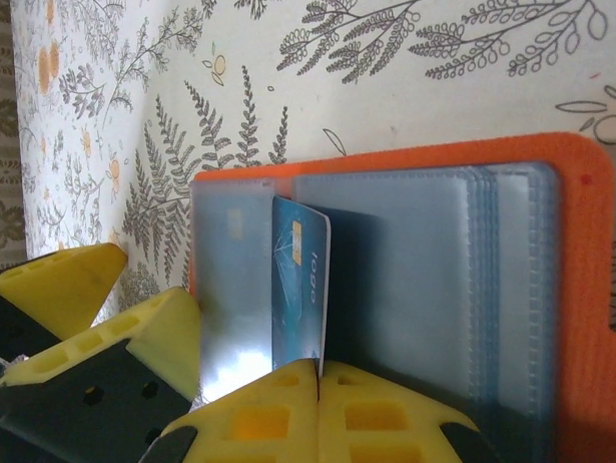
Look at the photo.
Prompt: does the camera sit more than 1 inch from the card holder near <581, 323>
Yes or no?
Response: Yes.

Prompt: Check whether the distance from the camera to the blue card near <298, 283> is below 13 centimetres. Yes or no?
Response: Yes.

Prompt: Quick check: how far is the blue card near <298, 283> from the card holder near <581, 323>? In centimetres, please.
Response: 6.1 centimetres.

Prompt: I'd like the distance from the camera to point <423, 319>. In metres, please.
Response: 0.079 metres.

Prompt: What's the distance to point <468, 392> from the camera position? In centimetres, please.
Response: 7.2 centimetres.

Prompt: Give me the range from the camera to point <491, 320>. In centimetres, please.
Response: 6.8 centimetres.

